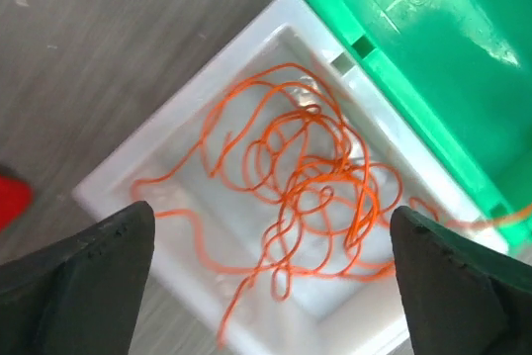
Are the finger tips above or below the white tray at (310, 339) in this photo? above
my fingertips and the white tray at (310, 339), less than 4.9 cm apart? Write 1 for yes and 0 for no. 0
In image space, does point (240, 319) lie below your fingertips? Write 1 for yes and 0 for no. 1
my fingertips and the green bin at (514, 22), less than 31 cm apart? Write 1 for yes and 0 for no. 1
